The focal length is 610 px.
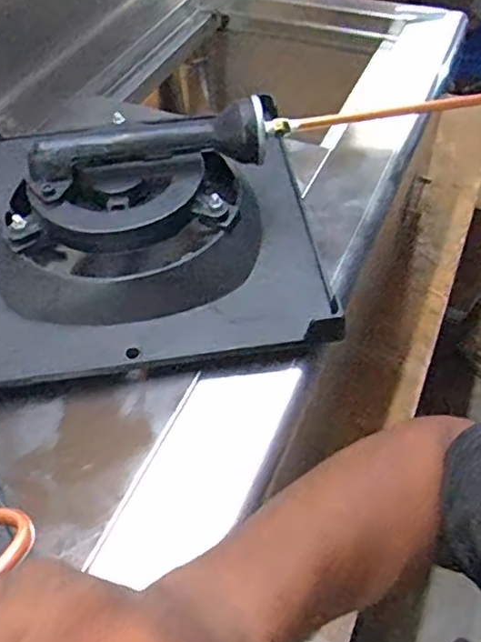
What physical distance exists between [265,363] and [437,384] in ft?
4.733

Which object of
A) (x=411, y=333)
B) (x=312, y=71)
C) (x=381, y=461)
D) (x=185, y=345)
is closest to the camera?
(x=381, y=461)

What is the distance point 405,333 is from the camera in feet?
2.687

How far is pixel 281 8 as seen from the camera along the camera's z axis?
2.818 ft

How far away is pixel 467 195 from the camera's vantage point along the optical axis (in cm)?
98.5

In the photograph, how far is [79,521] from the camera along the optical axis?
36.6cm

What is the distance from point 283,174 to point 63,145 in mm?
188

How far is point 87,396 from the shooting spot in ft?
1.398

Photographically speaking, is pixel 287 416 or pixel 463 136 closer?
pixel 287 416

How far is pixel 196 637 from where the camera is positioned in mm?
203

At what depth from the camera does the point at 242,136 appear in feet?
1.457

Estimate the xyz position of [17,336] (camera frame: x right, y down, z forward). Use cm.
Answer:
(-15.9, 1.1, 44.0)

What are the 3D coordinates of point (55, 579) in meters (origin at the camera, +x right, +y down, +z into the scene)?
(-0.057, 0.080, 0.194)

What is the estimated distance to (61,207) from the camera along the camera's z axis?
1.464 feet

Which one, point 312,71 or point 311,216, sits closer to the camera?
point 311,216

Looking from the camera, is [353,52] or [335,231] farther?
[353,52]

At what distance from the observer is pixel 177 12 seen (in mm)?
862

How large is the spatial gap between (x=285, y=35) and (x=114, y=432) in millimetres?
716

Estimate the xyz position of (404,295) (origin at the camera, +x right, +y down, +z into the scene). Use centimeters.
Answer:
(22.5, -3.5, 84.1)

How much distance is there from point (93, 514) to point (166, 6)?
770 millimetres

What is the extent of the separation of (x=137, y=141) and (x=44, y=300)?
0.136m

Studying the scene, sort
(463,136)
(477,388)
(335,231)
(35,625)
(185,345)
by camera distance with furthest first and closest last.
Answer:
1. (477,388)
2. (463,136)
3. (335,231)
4. (185,345)
5. (35,625)

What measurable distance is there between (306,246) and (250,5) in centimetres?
56.3
